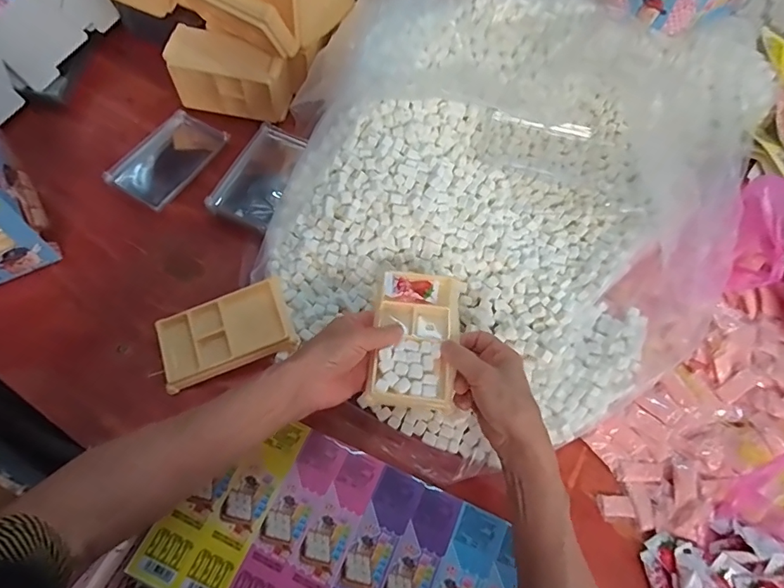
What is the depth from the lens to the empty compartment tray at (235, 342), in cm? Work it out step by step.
Edges: (161, 359), (288, 310)
Actual size across the line of sight: about 13.7 cm
Size in pixels = sqrt((288 - 161)^2 + (359 - 310)^2) = 136 px
Focal length: about 460 px
Depth = focal length * actual size / size in pixels = 460 * 13.7 / 136 = 46.3 cm
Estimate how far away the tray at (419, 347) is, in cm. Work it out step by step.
Edges: (420, 274), (407, 408)
Actual size across the line of sight: about 12.8 cm
Size in pixels = sqrt((420 - 407)^2 + (408 - 274)^2) = 135 px
Depth = focal length * actual size / size in pixels = 460 * 12.8 / 135 = 43.6 cm
